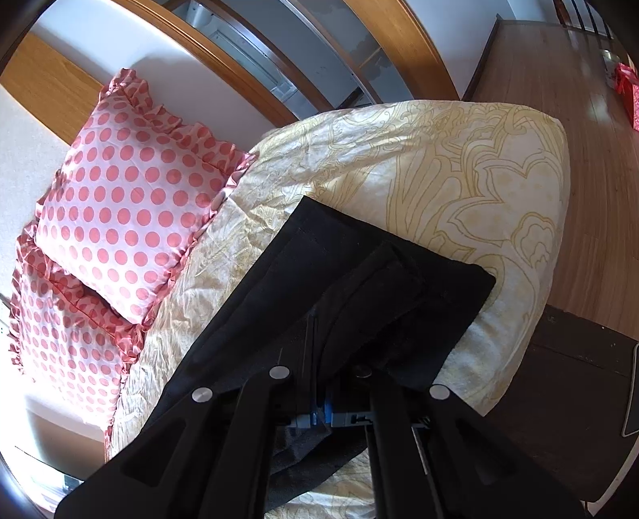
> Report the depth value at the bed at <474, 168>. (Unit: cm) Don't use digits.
Thirteen centimetres
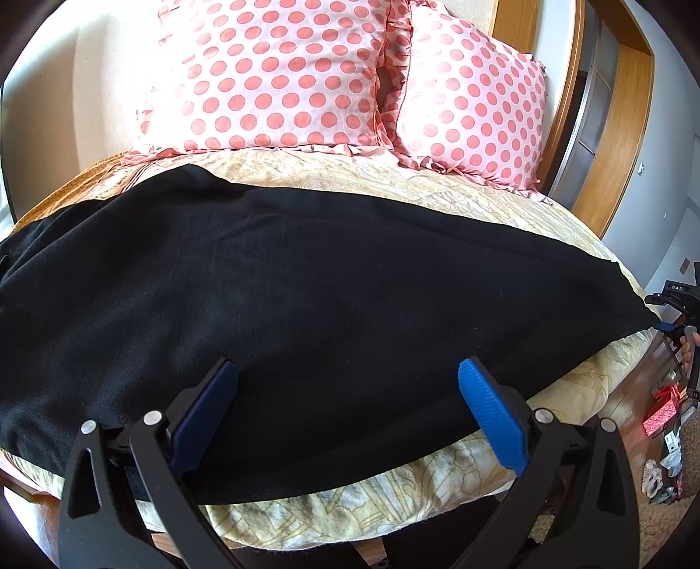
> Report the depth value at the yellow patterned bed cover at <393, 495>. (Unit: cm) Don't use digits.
Nine centimetres
